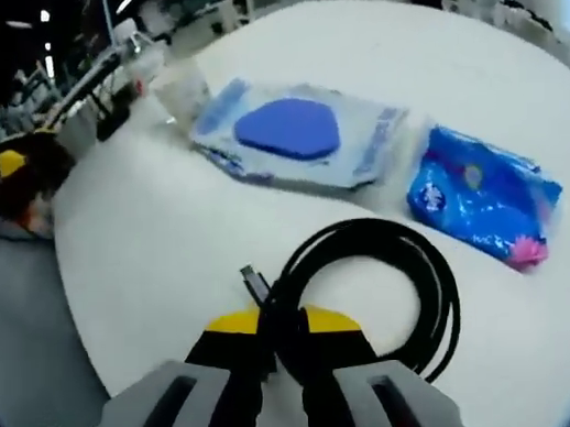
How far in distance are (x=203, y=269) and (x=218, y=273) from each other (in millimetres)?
14

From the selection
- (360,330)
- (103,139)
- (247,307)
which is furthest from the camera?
(103,139)

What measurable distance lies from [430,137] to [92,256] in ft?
1.120

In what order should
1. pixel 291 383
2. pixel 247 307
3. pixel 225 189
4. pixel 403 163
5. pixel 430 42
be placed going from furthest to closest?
pixel 430 42 > pixel 225 189 > pixel 403 163 > pixel 247 307 > pixel 291 383

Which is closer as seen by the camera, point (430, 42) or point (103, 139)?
point (430, 42)

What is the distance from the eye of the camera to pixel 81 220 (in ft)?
0.803

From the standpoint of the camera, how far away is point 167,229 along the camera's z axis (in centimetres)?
18.9

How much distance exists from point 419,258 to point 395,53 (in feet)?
1.052

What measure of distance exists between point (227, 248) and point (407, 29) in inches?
21.36

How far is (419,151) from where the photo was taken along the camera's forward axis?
0.141 m

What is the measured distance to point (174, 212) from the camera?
7.75 inches

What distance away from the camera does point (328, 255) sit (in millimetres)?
136

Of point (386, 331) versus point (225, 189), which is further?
point (225, 189)

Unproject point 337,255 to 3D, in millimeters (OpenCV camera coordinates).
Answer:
(32, 26, 137)

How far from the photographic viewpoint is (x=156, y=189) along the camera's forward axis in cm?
22.2

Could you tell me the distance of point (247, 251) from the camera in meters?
0.158

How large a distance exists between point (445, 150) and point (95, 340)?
333 millimetres

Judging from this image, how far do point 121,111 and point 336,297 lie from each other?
0.531 meters

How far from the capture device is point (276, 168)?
0.182 meters

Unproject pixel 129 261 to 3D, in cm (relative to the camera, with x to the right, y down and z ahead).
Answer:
(-14.5, 4.7, 18.1)

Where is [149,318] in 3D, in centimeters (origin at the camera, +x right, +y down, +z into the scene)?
(-10.4, 8.3, 14.6)

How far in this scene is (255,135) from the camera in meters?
0.207

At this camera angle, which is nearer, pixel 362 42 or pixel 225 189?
pixel 225 189
